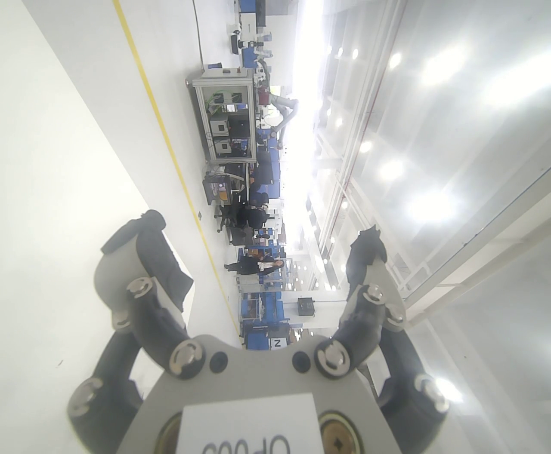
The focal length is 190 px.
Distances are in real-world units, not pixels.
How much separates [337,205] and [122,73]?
611.9cm

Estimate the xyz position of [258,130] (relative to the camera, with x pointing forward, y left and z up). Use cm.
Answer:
(343.1, 10.8, 169.7)

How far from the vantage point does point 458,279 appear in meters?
3.75

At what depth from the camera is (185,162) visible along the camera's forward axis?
2418 mm

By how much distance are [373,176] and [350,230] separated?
179.4 cm

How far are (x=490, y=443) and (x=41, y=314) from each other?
5689mm

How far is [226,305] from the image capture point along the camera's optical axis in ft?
14.43

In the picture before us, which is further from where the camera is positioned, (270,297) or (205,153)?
(270,297)

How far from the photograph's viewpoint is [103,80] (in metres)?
1.27

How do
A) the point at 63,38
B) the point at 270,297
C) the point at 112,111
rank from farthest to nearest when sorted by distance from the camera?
the point at 270,297
the point at 112,111
the point at 63,38

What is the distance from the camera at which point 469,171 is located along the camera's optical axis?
3122mm

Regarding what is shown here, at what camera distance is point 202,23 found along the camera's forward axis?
9.787ft

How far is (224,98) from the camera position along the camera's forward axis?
2.78 metres

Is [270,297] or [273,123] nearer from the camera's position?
[273,123]

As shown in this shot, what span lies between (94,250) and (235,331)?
561.7cm

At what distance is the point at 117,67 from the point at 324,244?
678.9 cm

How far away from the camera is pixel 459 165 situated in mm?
3241

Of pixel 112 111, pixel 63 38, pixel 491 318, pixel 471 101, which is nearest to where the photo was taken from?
pixel 63 38

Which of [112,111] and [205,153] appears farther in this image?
[205,153]

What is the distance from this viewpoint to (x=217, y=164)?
3217mm

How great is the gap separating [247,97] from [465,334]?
5761 mm

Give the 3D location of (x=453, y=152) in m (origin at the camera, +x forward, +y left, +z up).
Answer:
(3.279, -3.231, 1.245)

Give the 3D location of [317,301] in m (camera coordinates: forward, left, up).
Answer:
(6.453, -1.768, -2.548)
